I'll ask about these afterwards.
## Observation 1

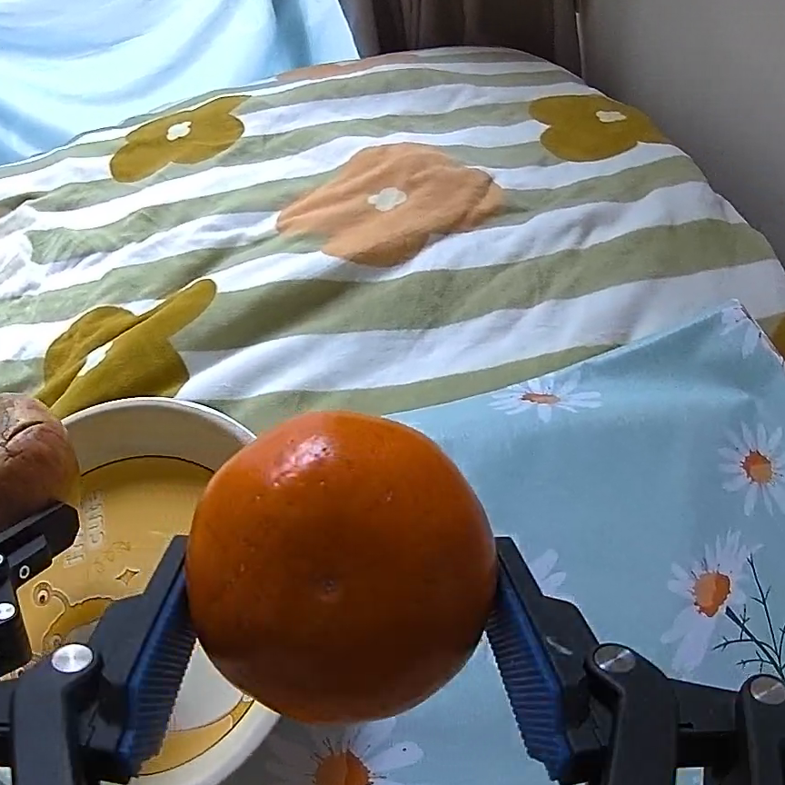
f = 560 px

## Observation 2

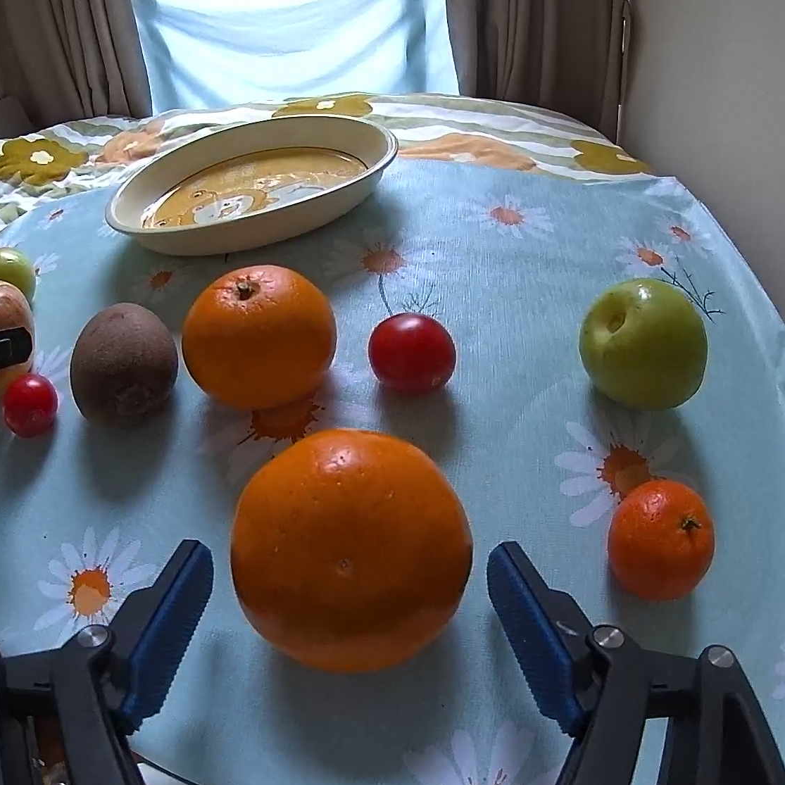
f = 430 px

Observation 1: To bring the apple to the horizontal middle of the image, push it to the right.
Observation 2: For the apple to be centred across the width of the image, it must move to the left.
